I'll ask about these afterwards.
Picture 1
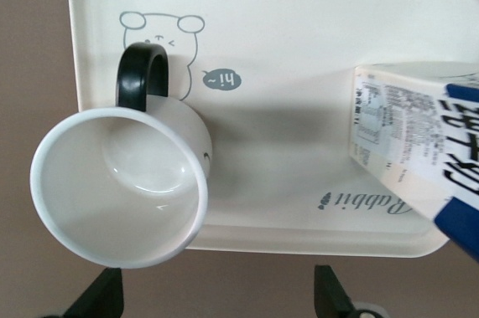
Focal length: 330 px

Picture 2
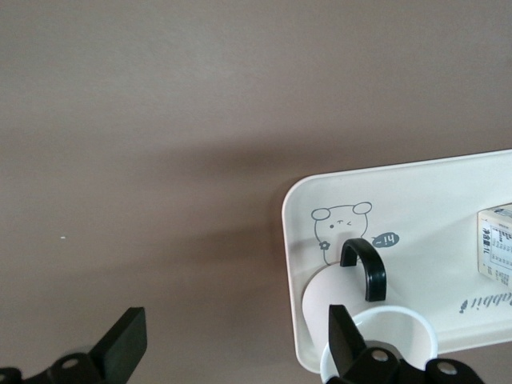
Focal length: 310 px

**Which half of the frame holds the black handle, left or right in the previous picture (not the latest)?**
left

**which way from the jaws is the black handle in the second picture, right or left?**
right

